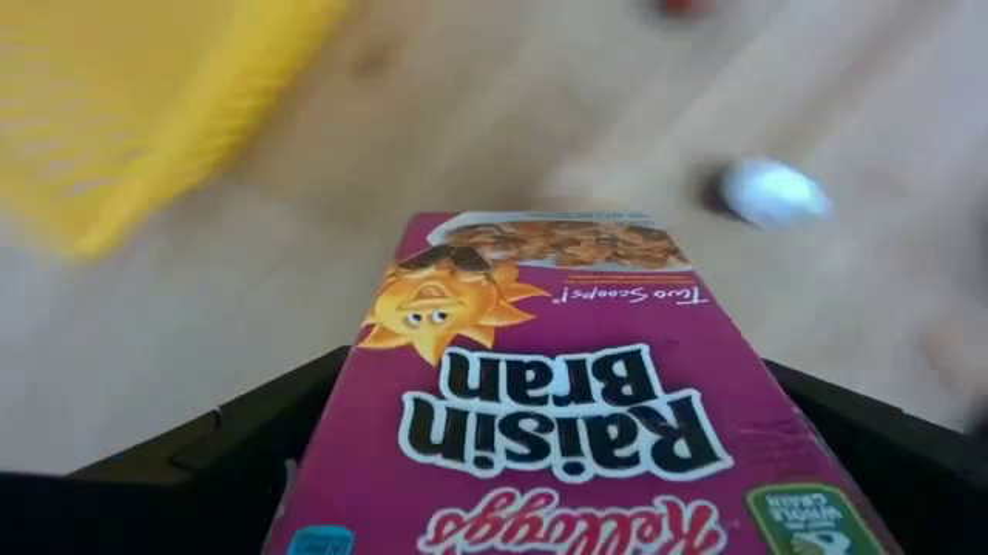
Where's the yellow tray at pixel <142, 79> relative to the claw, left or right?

left

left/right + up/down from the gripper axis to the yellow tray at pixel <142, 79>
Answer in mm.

121 millimetres left, 62 millimetres up

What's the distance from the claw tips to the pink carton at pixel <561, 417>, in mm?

33 millimetres

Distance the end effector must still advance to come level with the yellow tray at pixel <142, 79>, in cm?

6.9 centimetres

